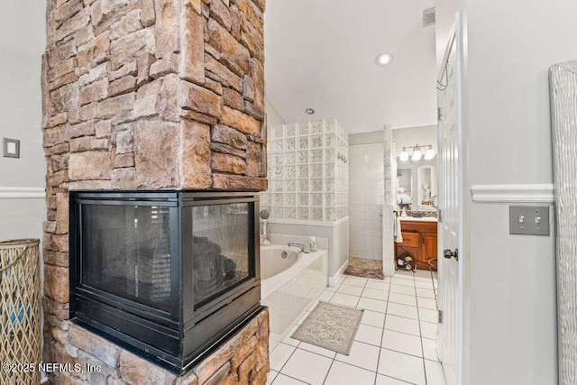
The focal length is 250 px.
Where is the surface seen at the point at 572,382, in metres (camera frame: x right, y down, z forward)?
(1.01, 0.67, 0.88)

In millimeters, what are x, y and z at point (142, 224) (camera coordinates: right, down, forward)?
(-648, 140, 1104)

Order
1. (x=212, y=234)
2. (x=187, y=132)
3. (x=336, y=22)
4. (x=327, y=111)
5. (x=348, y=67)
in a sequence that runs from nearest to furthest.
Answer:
1. (x=187, y=132)
2. (x=212, y=234)
3. (x=336, y=22)
4. (x=348, y=67)
5. (x=327, y=111)

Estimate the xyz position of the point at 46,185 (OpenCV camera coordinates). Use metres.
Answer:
(-1.45, -0.04, 1.48)

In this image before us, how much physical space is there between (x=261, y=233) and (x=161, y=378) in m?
2.63

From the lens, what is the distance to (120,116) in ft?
3.56

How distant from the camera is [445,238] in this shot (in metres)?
1.68

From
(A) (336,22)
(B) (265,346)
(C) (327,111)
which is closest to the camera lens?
(B) (265,346)

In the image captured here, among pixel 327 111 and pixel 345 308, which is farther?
pixel 327 111

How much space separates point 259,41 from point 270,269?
8.73 feet

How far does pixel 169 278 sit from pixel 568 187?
155 cm

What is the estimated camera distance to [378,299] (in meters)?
2.92

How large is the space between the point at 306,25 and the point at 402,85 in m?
1.46

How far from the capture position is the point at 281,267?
10.6ft

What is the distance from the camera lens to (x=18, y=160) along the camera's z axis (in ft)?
4.55

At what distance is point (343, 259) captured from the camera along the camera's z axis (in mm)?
3893

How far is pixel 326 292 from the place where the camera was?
315 centimetres

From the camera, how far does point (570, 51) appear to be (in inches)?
37.4

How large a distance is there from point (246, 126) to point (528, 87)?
47.2 inches

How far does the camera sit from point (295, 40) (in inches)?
108

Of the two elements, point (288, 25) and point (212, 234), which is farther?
point (288, 25)

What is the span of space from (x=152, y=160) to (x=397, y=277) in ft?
12.0

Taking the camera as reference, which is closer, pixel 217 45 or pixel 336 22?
pixel 217 45
